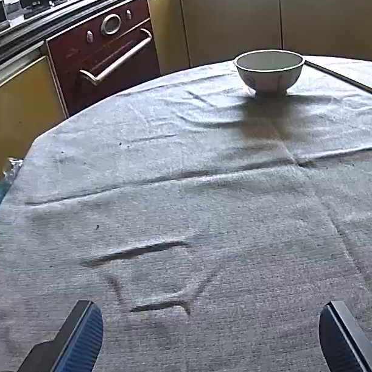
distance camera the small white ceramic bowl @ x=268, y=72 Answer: 54.7 centimetres
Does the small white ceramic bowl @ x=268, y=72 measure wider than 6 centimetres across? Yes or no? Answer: Yes
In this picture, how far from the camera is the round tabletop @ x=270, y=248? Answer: 34.3 centimetres
